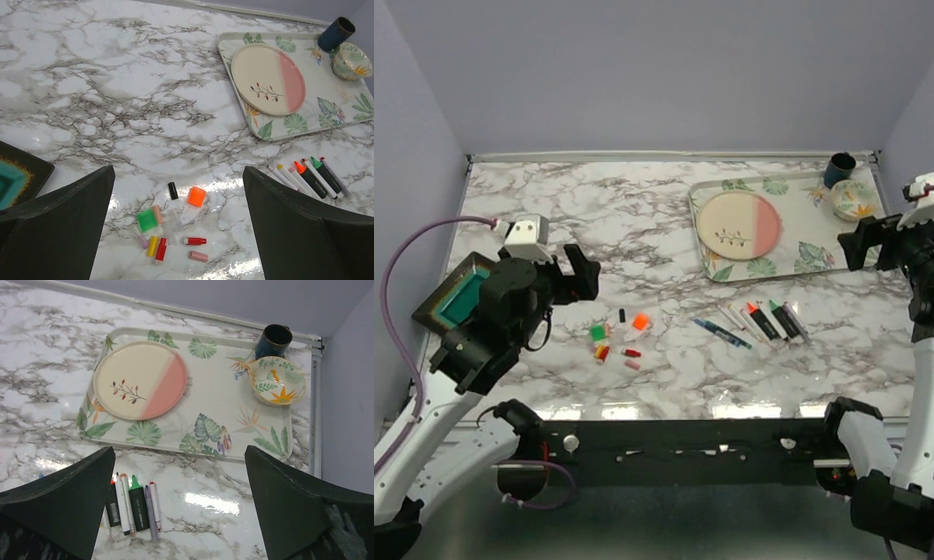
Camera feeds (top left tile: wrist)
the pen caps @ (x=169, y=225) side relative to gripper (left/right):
left
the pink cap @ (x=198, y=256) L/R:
right
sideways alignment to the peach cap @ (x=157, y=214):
left by 4.6 cm
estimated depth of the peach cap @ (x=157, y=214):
38.5 cm
